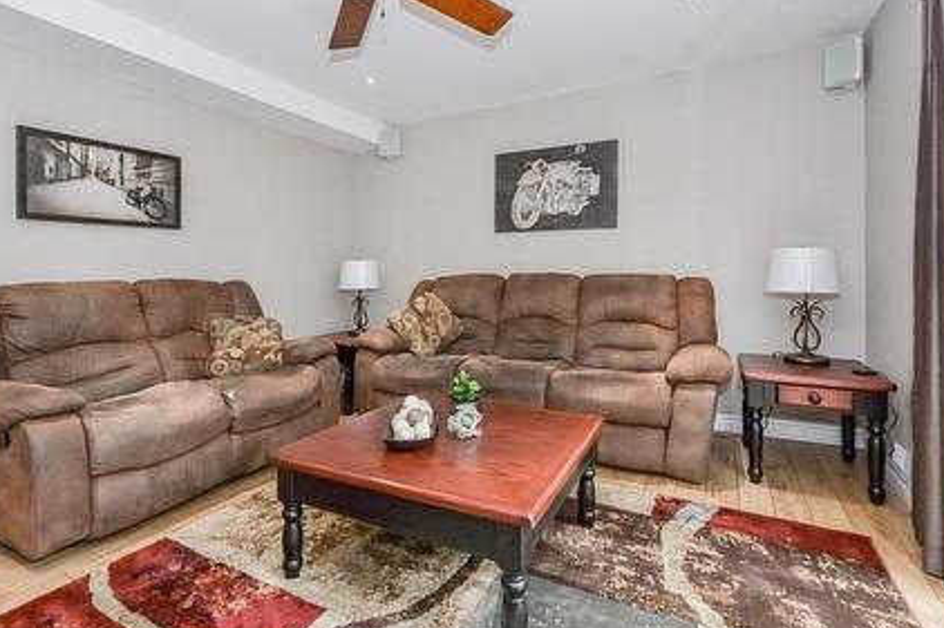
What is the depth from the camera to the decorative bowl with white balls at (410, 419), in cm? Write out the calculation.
Edge pixels: (410, 394), (410, 449)
True size across the view ≈ 19.6 cm
Apparent size = 449 - 394 = 55 px
Focal length ≈ 510 px
Depth = focal length * true size / apparent size = 510 * 19.6 / 55 = 181.7 cm
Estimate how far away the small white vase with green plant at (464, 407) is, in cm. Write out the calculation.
Edge pixels: (467, 370), (458, 438)
True size across the view ≈ 26.7 cm
Apparent size = sqrt((467 - 458)^2 + (438 - 370)^2) = 69 px
Depth = focal length * true size / apparent size = 510 * 26.7 / 69 = 197.3 cm
